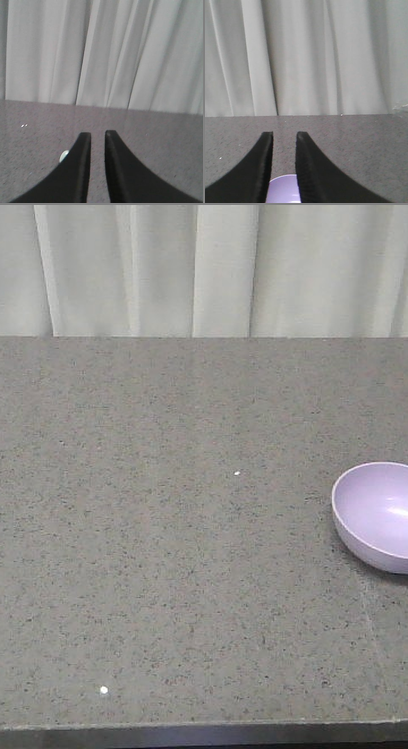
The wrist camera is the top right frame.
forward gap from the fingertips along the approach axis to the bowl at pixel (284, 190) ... 0.235 meters.
